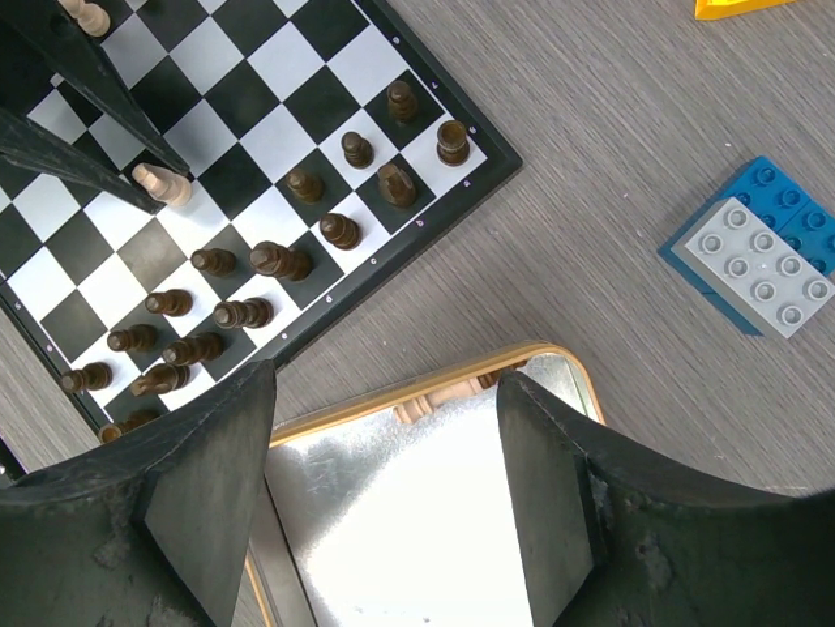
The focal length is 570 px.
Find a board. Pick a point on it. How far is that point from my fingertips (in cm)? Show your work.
Where the fingertips would meet: pixel (381, 379), depth: about 14.9 cm
Board: pixel (257, 77), depth: about 30.8 cm
Ahead = object depth - fingertip depth = 30.8 - 14.9 = 15.9 cm
Right of the fingertips: about -7.1 cm
Down from the fingertips: about -14.7 cm
Straight-line distance = sqrt(ahead^2 + right^2 + down^2) = sqrt(15.9^2 + (-7.1)^2 + (-14.7)^2) = 22.8 cm
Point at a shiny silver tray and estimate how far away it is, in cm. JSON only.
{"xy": [384, 549], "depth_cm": 31.8}
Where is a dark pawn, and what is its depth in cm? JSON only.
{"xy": [281, 261], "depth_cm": 26.2}
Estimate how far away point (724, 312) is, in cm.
29.3
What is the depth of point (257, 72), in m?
0.308
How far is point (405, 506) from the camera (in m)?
0.316
